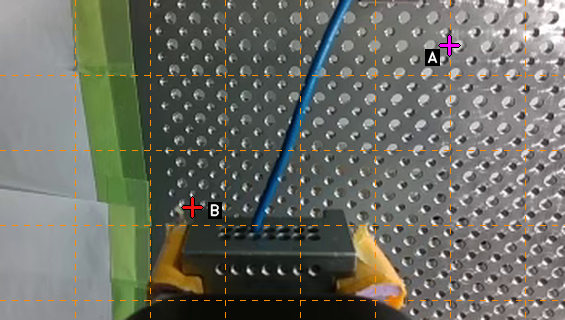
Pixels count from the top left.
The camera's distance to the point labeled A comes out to 36.6 centimeters.
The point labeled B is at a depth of 43.5 centimeters.
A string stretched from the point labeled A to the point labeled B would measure 24.9 centimeters.
